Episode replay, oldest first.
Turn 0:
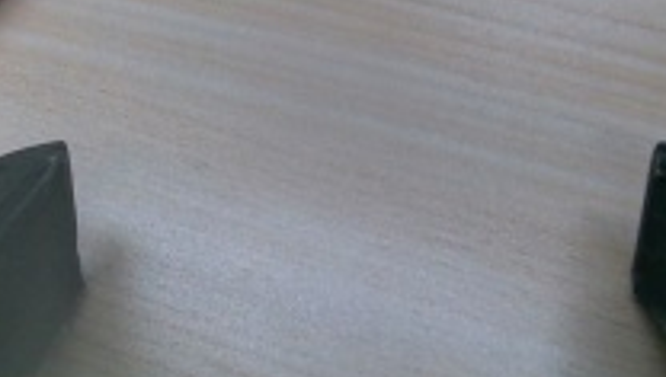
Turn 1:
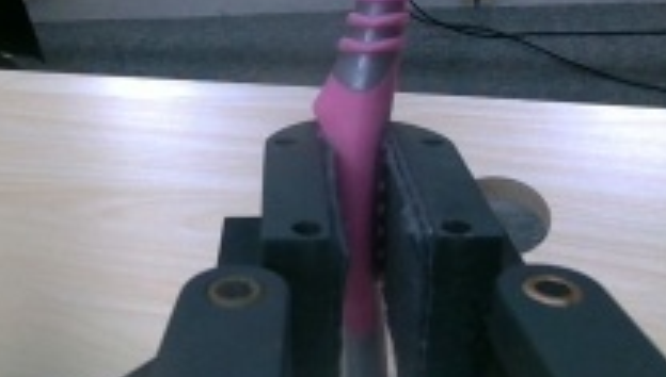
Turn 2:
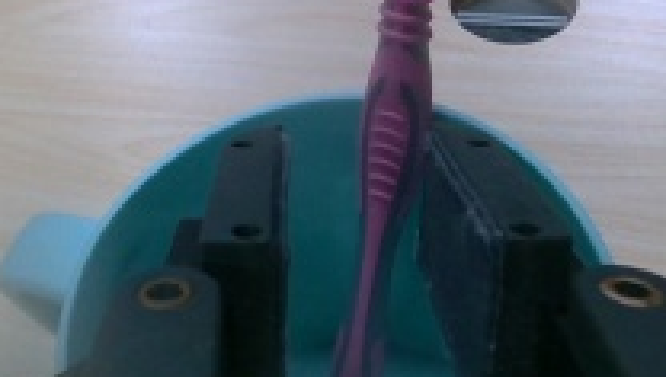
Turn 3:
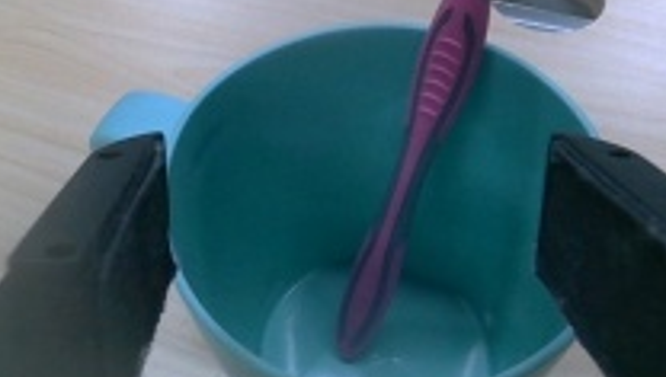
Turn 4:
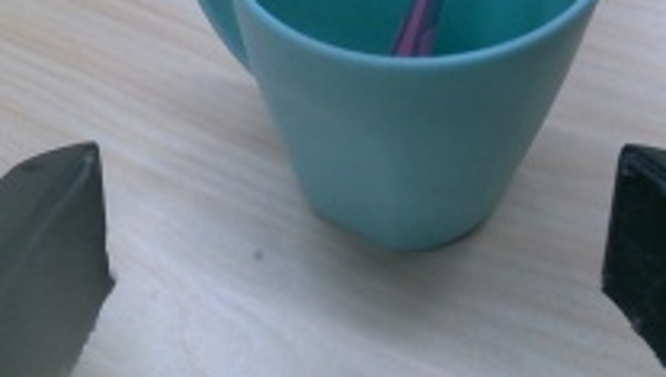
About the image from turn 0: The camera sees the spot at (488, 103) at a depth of 4.7 inches.
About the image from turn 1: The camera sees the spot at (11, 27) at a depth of 55.7 inches.
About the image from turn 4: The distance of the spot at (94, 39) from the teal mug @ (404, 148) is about 6.8 inches.
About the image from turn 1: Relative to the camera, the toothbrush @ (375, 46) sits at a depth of 3.7 inches.
